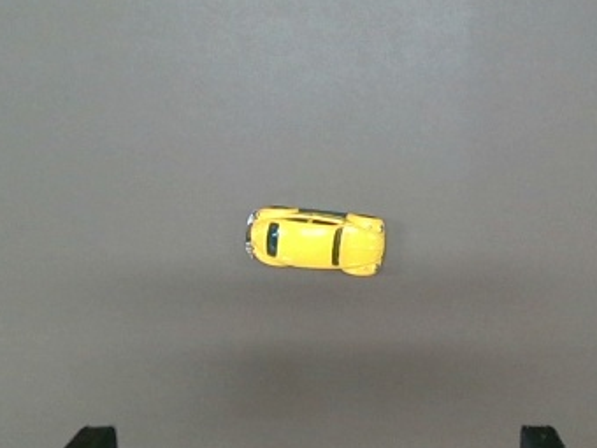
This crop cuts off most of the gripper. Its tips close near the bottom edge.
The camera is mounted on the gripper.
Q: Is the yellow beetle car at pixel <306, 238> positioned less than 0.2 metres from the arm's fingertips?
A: no
